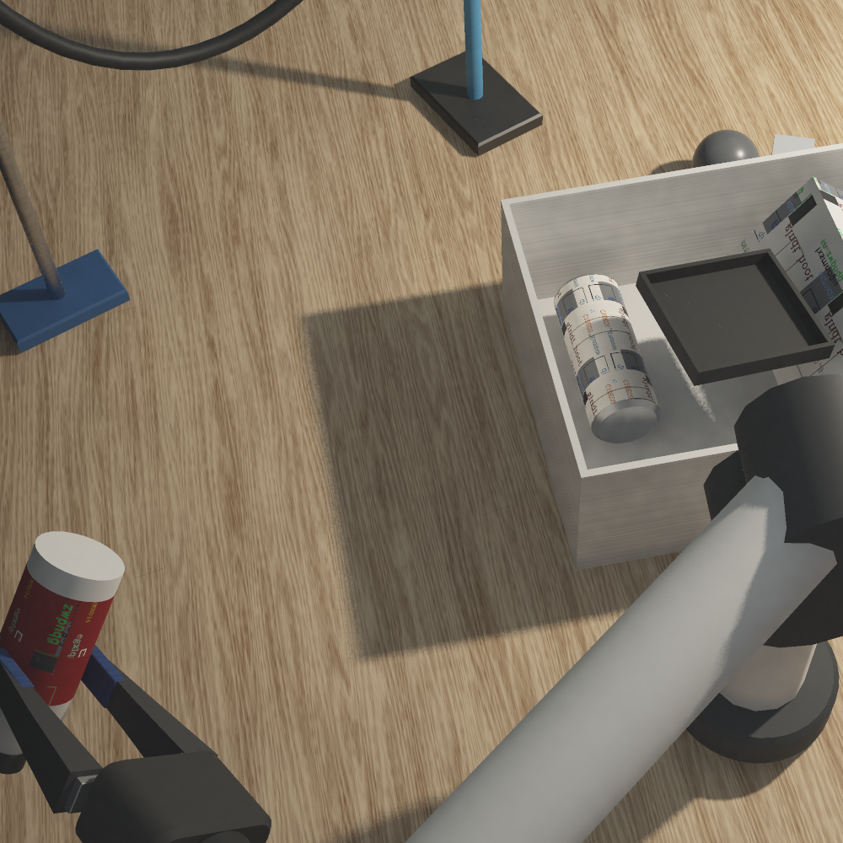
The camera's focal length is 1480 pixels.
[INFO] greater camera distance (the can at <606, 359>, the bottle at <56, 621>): the can
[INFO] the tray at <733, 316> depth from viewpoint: 1.079 m
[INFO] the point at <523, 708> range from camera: 1.005 m
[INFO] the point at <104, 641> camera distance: 1.054 m
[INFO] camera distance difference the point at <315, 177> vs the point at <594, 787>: 0.594 m
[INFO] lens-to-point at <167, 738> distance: 0.858 m
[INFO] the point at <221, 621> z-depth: 1.058 m
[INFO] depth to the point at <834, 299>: 1.073 m
